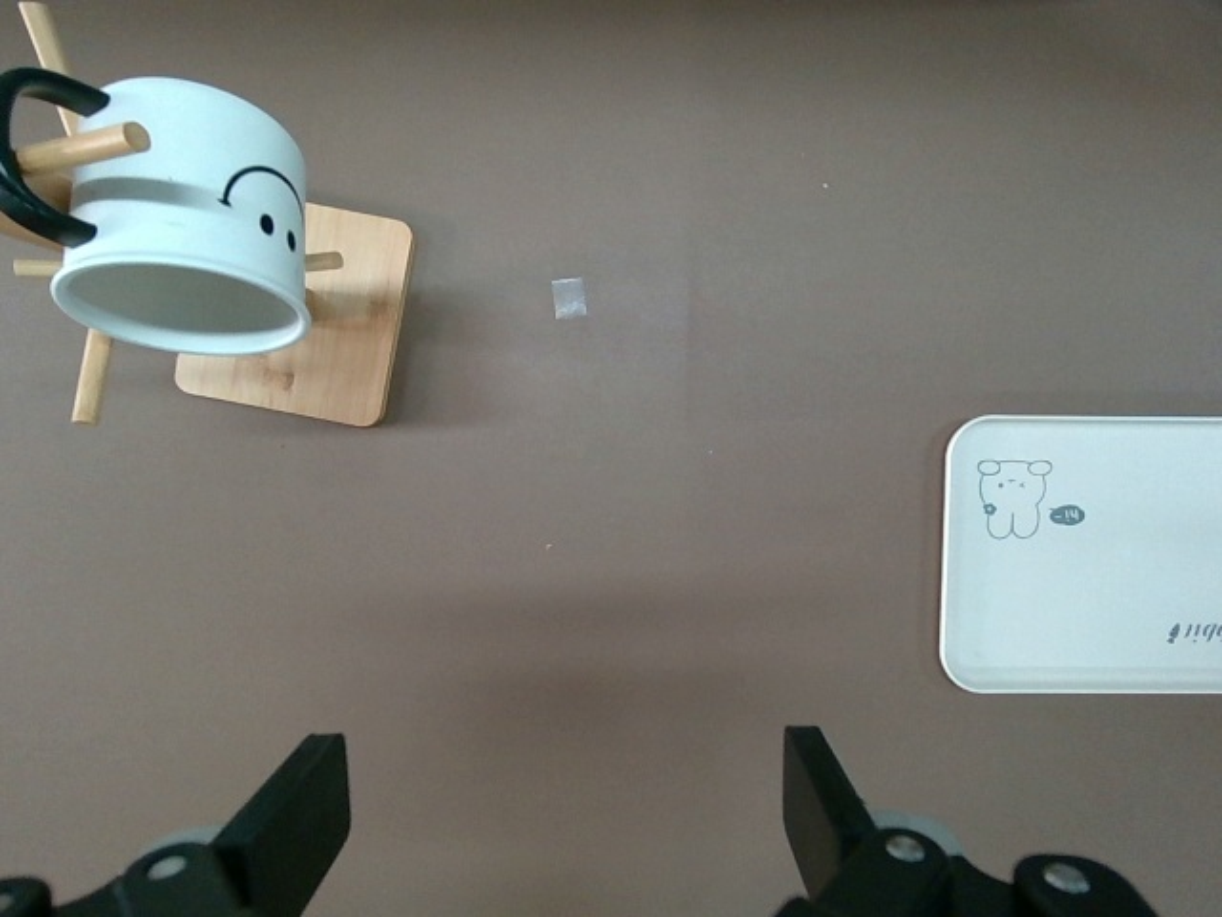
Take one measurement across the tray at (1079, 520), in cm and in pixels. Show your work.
Physical size ≈ 21.7 cm
Edge pixels: (1080, 417), (1080, 690)
Size in the image = 690 − 417 = 273 px
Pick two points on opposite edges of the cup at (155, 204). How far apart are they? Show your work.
Physical size ≈ 11.8 cm
Edge pixels: (155, 77), (155, 348)
Size in the image = 348 − 77 = 271 px
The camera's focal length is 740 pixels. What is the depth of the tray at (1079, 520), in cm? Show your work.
Distance from the camera = focal length × physical size ÷ size in the image = 740 × 21.7 ÷ 273 = 58.8 cm
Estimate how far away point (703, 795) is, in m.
0.59
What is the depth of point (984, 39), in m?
0.56
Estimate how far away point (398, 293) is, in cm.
56.0
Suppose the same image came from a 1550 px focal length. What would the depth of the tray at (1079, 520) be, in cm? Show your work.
Distance from the camera = focal length × physical size ÷ size in the image = 1550 × 21.7 ÷ 273 = 123.2 cm
